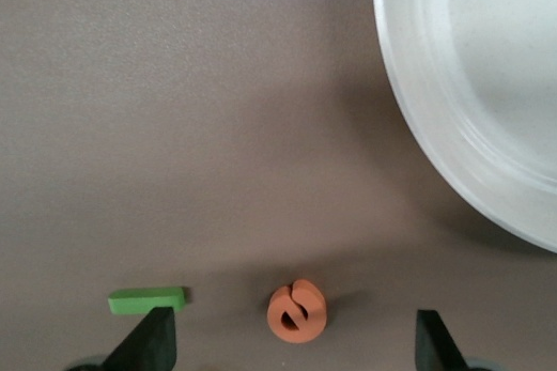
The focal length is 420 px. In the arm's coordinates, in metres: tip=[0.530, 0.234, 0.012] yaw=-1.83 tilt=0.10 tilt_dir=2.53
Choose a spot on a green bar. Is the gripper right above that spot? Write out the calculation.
Green bar: pixel (125, 300)
Going straight down, the gripper lands at: (301, 303)
Offset right in the image ≈ -0.077 m
Offset up in the image ≈ 0.000 m
Image right, in the arm's axes = (cos(yaw), sin(yaw)) = (cos(-1.83), sin(-1.83)) = (-0.256, -0.967)
Image up, in the arm's axes = (-sin(yaw), cos(yaw)) = (0.967, -0.256)
Move = offset right × image right + offset up × image up = -0.077 × (-0.256, -0.967) + 0.000 × (0.967, -0.256) = (0.020, 0.074) m
Target = tip + move = (0.530, 0.234) + (0.020, 0.074) = (0.550, 0.308) m
Distance to move = √(0.020² + 0.074²) = 0.077 m
Lined up (within 0.02 m)? 0.077 ≥ 0.02, so no
